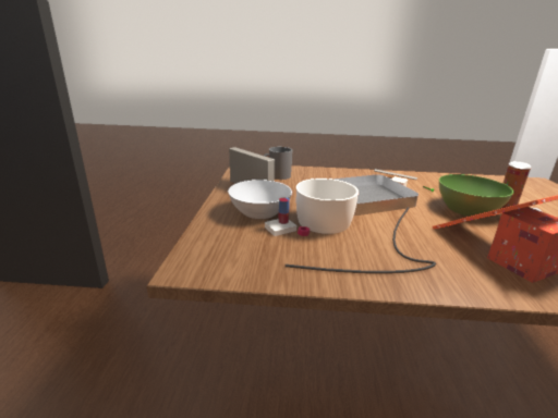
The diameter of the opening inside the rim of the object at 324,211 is 15 cm.
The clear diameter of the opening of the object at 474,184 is 18 cm.
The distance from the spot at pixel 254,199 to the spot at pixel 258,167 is 11 cm.
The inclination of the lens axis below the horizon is 24°.
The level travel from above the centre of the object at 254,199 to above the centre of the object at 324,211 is 18 cm.
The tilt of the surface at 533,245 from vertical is 0°.
